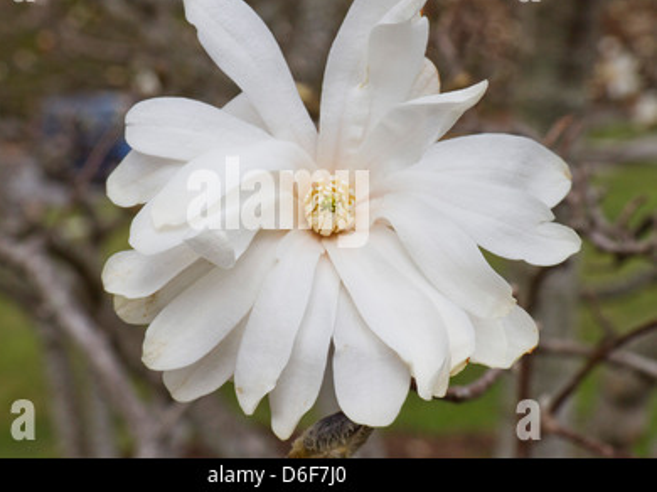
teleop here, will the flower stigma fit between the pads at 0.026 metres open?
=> Yes.
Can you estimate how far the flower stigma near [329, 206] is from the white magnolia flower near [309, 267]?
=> 0.017 metres.
